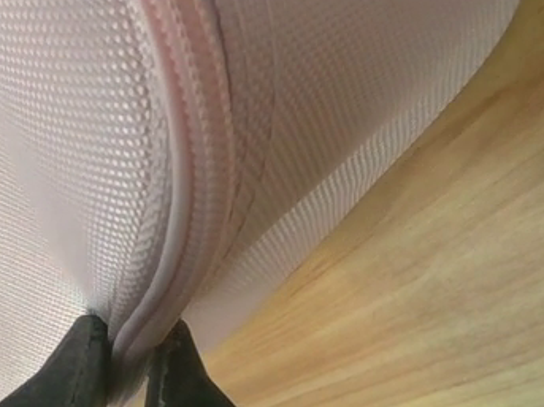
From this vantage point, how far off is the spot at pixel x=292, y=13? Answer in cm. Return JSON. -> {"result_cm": 10.0}
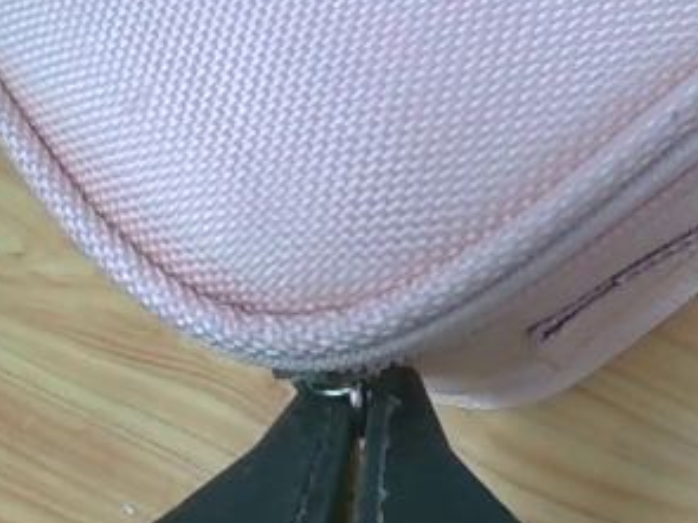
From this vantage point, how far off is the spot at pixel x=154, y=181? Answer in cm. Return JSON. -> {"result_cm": 12.1}
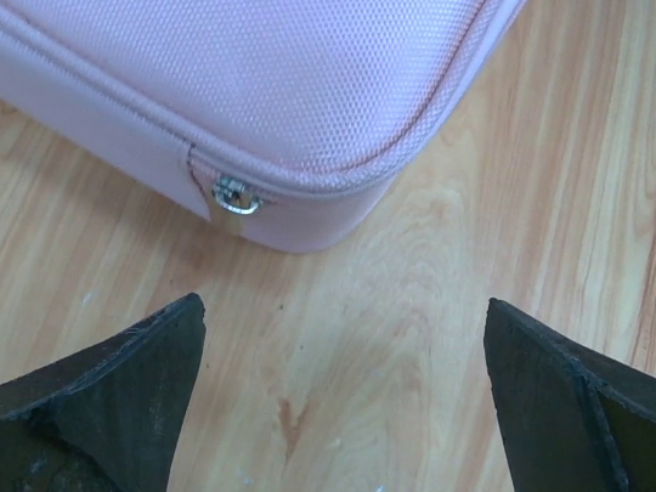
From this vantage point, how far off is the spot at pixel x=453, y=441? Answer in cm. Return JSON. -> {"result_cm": 21.5}
